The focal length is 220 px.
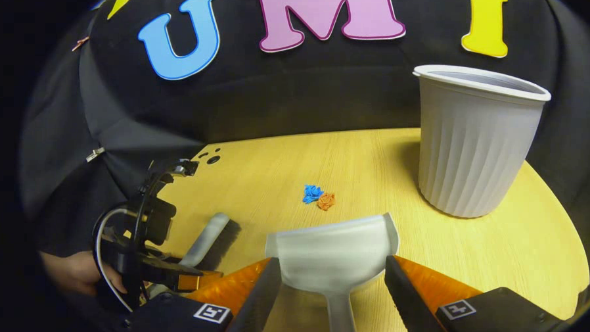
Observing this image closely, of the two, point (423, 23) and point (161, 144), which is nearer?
point (423, 23)

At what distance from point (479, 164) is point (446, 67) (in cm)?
24.5

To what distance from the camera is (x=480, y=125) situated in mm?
175

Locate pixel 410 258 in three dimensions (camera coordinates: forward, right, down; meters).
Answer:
(0.250, 0.167, 0.159)

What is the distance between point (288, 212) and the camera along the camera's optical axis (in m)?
0.411

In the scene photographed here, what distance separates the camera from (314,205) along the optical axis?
41.1 cm

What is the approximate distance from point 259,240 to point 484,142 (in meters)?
0.401

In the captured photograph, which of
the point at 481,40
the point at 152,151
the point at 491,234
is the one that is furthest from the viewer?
the point at 152,151

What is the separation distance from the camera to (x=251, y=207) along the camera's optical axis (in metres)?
0.449

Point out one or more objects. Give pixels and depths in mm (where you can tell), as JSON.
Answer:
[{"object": "grey plastic dustpan", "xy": [333, 254], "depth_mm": 296}, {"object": "broom", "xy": [205, 238]}, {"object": "pale wood-grain counter", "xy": [500, 256]}, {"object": "ribbed white garbage bin", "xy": [474, 144], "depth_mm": 195}]

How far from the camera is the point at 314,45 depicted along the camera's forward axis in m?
0.456

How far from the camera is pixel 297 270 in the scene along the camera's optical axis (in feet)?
0.943

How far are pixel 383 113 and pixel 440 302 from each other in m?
0.598

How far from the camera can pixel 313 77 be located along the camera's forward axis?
0.527 m

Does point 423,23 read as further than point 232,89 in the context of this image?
No

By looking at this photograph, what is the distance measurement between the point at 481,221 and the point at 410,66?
461 millimetres

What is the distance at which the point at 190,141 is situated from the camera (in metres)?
0.756

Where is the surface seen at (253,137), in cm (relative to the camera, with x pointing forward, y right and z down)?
(72.8, -14.9, -11.5)
